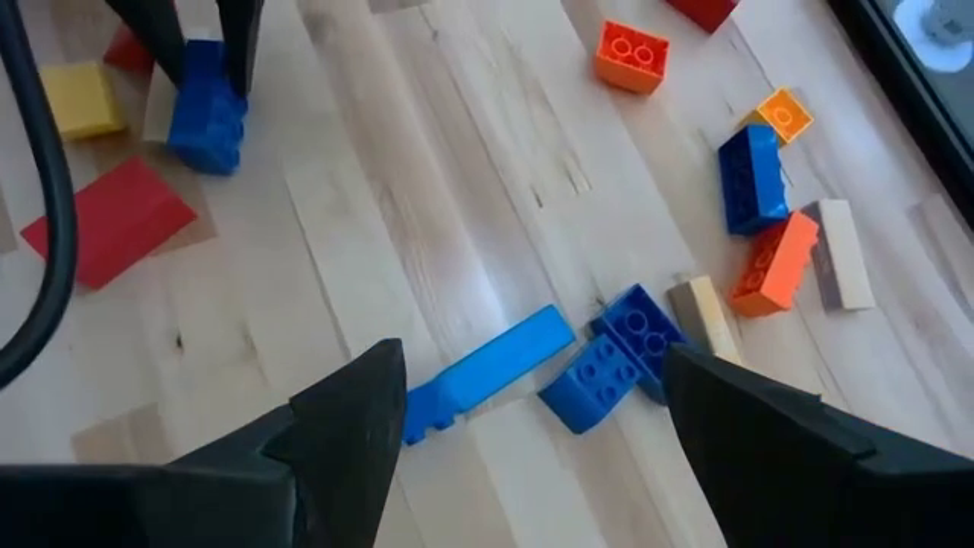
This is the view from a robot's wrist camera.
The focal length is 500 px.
Check whether the red block seen at (133,212) sits less than 100 millimeters away from the jaw tips.

no

In the gripper frame, what's the up/down move from the current aim to the small yellow brick seen at (76,82)?

60 millimeters up

How much left-right adjustment before the fingers are lined up with the blue block seen at (755,206)?

152 millimeters right

fingertips to the small yellow brick seen at (76,82), forward component along the gripper's axis only?

181 millimeters

Along the gripper's forward direction, how far do the fingertips have left to the blue block seen at (755,206)?

208 millimeters

